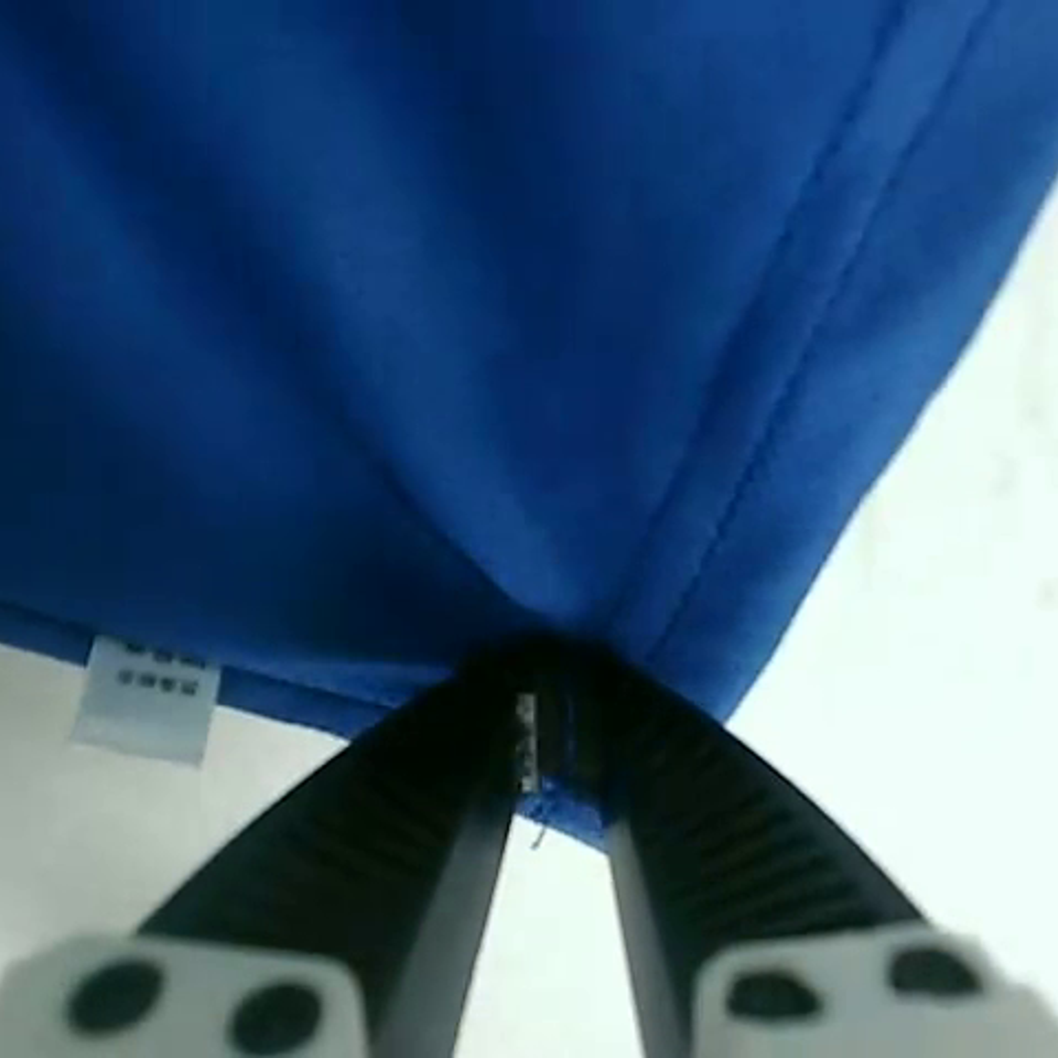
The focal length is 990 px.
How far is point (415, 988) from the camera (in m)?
0.08
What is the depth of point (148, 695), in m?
0.13
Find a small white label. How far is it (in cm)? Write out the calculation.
Position in the image: (150, 695)
Edge pixels: (85, 688), (209, 718)
Span in pixels = √((209 − 85)² + (718 − 688)²) = 128 px
Real span ≈ 1.6 cm
Distance from the camera = focal length × real span / span in pixels = 990 × 1.6 / 128 = 12.4 cm
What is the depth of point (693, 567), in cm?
12.9
